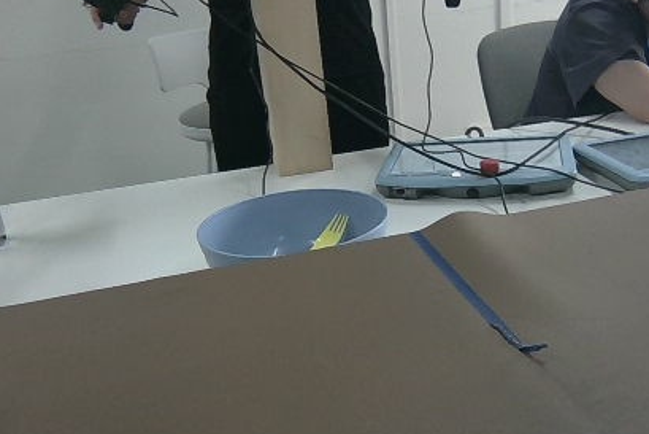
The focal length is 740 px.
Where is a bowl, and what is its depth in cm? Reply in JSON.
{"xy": [275, 224], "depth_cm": 82.6}
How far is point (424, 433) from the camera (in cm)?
41.1
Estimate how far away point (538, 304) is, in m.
0.540
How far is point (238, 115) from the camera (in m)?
1.348
